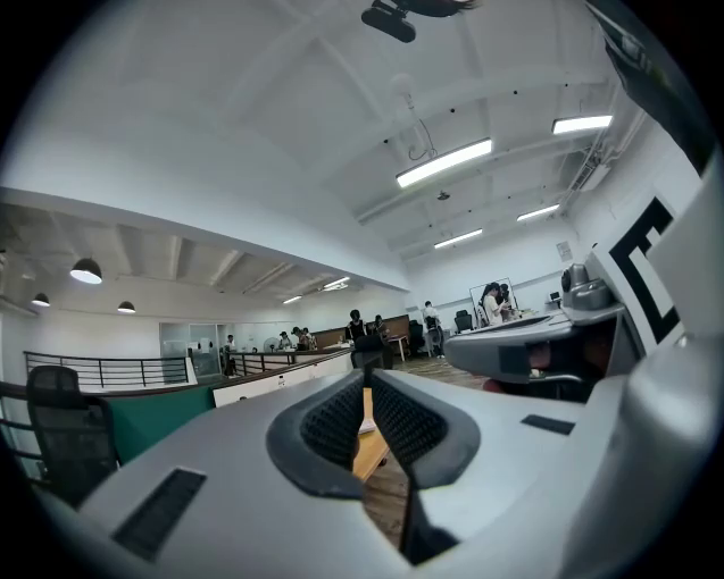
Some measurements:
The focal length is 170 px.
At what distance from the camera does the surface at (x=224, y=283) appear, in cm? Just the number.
488.5
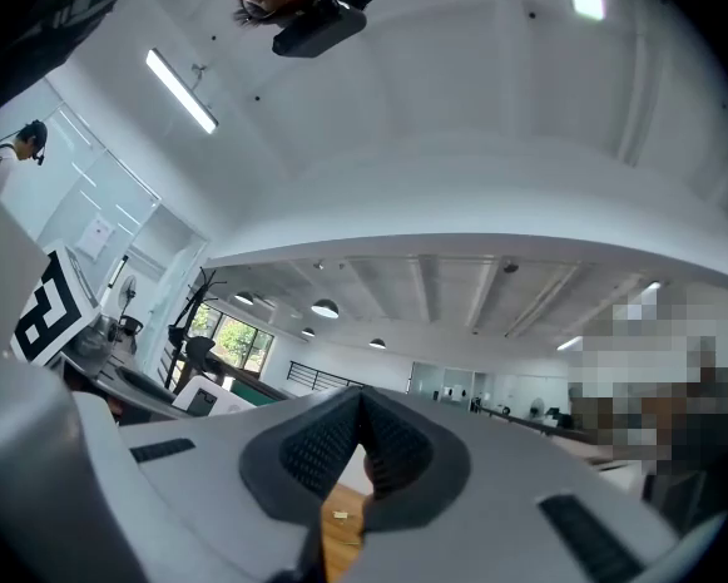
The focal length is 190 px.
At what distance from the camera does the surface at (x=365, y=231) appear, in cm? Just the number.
131.7
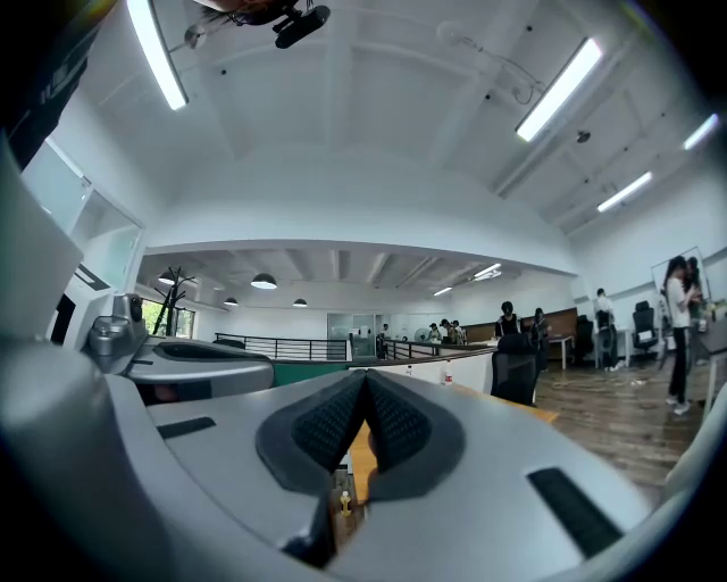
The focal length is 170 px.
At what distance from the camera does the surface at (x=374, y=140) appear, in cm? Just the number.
190.9
